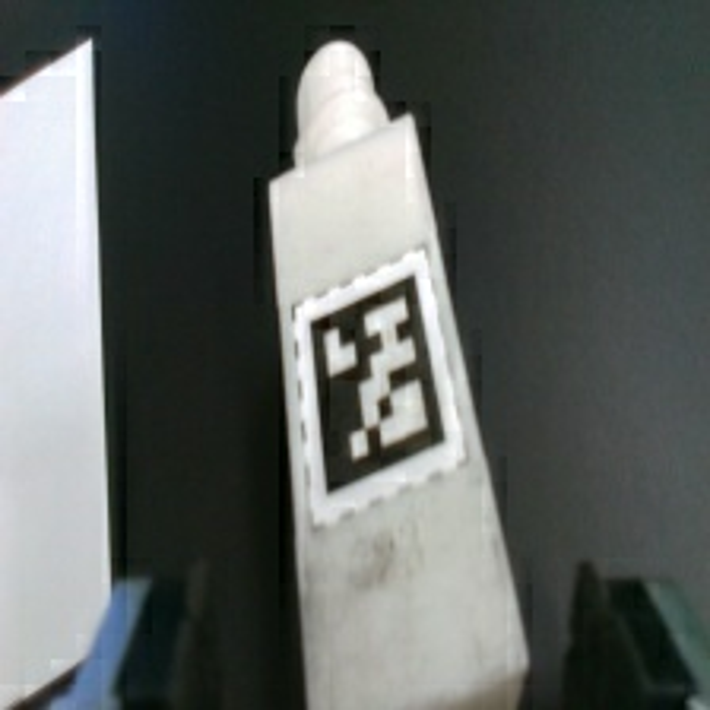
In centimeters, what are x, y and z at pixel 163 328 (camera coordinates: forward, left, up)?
(13.5, 5.3, 0.3)

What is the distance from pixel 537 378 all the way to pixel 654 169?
0.149 ft

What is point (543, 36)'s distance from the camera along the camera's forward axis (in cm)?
14.5

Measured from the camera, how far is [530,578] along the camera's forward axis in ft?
0.325

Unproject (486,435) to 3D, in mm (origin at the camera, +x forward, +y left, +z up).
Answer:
(110, -28, -11)

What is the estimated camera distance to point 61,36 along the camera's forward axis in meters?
0.188

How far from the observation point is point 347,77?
0.115 meters

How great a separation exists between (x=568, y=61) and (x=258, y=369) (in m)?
0.098

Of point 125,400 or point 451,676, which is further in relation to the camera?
point 125,400

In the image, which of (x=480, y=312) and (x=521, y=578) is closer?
(x=521, y=578)

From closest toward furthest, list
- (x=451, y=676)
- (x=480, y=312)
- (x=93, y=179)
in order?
(x=451, y=676) < (x=480, y=312) < (x=93, y=179)

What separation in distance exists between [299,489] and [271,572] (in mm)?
34

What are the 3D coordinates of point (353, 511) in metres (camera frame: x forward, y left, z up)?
(0.077, 0.001, -0.014)

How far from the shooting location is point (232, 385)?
12.6 centimetres

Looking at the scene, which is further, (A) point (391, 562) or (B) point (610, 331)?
(B) point (610, 331)

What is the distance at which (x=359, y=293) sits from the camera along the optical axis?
90 millimetres

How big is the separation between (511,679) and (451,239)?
0.073 meters

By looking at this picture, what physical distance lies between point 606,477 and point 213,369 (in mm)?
92

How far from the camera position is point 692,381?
0.106m

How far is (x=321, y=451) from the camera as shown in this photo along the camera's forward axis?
81 mm

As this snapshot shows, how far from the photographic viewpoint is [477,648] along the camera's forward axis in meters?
0.068

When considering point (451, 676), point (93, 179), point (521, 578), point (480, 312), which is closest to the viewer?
point (451, 676)
